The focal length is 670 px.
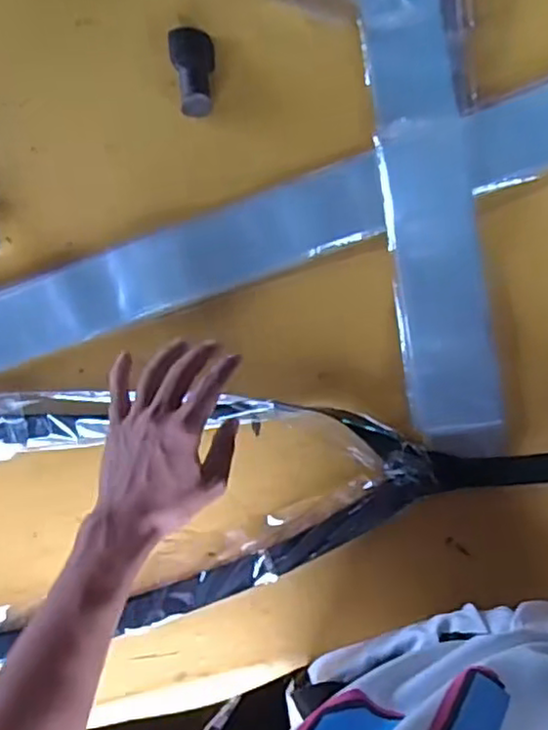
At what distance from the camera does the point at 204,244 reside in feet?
1.966

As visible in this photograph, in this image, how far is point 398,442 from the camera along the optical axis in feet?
1.835

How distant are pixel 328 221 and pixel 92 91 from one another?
9.66 inches

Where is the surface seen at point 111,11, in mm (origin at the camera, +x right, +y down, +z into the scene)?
(-148, -316, 638)

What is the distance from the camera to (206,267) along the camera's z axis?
59.5 centimetres

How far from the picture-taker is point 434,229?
59.7 centimetres

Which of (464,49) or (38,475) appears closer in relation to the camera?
(38,475)

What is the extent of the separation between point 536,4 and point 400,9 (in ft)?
0.396

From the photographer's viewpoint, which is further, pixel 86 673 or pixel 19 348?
pixel 19 348

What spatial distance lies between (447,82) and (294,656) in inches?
20.16

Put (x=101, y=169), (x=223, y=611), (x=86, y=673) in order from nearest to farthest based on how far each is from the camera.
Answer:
(x=86, y=673)
(x=223, y=611)
(x=101, y=169)

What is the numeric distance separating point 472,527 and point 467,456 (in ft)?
0.195

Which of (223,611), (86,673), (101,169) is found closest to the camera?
(86,673)

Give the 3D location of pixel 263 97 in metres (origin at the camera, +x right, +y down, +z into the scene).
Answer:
(-0.011, -0.232, 0.619)

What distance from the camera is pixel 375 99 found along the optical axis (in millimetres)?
616

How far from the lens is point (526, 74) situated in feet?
2.039

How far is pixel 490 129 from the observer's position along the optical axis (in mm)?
614

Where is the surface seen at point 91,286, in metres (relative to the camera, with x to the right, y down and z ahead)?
(-0.161, -0.067, 0.593)

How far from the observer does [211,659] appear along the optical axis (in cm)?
54.4

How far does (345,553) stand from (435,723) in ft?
0.813

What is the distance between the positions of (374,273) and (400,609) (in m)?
0.287

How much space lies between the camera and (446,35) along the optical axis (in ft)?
2.069
